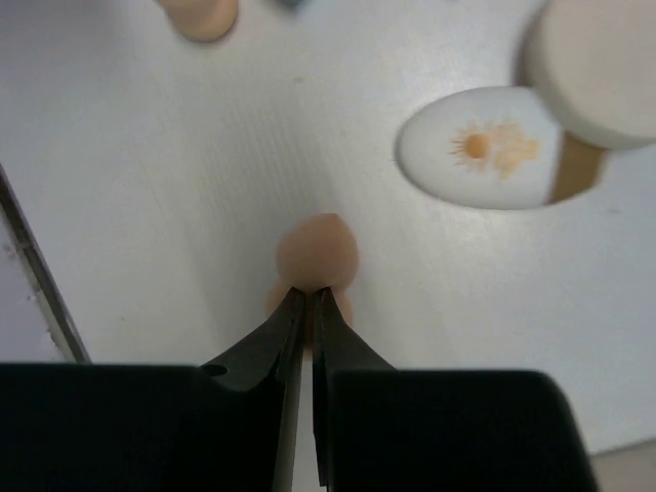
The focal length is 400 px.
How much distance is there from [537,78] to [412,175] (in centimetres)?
7.4

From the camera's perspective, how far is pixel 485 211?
0.225 meters

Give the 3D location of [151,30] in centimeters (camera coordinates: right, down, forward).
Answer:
(-10.3, -12.9, 23.0)

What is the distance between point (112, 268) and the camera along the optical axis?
261mm

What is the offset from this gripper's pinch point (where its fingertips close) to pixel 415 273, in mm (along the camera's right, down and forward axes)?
(58, -4, 87)

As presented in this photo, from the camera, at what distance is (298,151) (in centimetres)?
23.2

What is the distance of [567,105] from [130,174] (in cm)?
24.2

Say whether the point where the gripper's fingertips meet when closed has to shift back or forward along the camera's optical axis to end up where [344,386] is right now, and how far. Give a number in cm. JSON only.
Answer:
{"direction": "back", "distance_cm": 11.6}

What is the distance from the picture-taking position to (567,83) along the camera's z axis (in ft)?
0.594

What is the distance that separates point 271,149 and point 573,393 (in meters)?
0.231

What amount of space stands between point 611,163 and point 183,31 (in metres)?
0.240

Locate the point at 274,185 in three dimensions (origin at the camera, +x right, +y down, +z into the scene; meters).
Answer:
(-0.032, -0.040, 0.238)

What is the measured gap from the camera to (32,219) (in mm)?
262

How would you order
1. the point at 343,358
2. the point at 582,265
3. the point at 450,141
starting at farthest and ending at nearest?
the point at 582,265, the point at 450,141, the point at 343,358

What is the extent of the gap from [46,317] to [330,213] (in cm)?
20.8

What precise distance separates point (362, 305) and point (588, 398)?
146 mm

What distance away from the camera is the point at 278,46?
223 millimetres

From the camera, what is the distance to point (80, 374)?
0.033 meters

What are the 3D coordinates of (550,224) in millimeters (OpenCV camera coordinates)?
(124, -15, 222)

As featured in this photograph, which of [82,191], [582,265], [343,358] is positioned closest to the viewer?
[343,358]

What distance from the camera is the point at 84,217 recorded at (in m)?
0.257

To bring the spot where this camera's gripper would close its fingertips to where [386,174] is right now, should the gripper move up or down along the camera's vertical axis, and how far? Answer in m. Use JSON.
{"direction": "up", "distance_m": 0.060}

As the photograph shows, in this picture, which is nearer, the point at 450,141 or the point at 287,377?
the point at 287,377

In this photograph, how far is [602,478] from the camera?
0.799 feet

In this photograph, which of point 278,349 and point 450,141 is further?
point 450,141

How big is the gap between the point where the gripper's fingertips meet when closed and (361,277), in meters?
0.095

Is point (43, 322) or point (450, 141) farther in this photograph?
point (43, 322)
